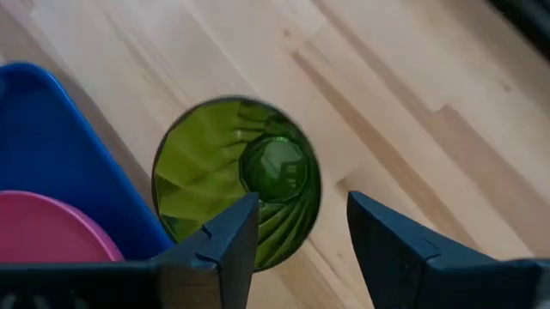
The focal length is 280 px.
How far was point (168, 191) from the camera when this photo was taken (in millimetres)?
152

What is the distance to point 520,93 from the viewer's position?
0.21 metres

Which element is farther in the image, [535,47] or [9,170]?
[9,170]

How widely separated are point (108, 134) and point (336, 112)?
229 millimetres

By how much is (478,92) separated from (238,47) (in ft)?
0.67

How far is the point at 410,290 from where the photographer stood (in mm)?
66

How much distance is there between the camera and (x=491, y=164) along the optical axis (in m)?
0.22

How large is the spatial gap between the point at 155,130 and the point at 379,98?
0.21 m

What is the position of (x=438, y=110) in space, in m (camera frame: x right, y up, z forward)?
(0.129, 0.036, 0.226)

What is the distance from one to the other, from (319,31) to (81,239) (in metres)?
0.30

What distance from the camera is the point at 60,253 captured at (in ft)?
0.94

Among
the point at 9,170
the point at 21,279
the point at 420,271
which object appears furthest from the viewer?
the point at 9,170

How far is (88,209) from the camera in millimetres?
288

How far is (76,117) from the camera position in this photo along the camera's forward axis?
0.877 ft

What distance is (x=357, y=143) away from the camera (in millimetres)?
239

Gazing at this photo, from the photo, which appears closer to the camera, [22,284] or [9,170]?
[22,284]

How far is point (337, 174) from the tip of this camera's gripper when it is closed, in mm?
139

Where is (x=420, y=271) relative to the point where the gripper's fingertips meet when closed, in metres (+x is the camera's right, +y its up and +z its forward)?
(0.021, -0.008, -0.048)

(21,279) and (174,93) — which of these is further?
(174,93)

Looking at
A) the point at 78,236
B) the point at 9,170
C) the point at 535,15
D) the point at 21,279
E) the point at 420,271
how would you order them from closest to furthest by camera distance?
1. the point at 21,279
2. the point at 420,271
3. the point at 535,15
4. the point at 78,236
5. the point at 9,170

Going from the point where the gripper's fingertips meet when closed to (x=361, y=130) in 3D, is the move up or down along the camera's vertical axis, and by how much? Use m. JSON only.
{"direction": "up", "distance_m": 0.039}

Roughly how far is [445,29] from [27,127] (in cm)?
42.0

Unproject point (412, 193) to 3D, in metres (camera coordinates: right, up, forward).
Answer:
(0.109, -0.033, 0.231)

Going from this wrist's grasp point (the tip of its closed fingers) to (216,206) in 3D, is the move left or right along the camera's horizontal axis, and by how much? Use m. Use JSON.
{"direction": "left", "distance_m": 0.048}

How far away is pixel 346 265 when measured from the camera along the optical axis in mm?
243

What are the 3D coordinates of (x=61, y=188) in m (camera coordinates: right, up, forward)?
(-0.233, -0.036, 0.293)

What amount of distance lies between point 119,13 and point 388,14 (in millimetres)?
258
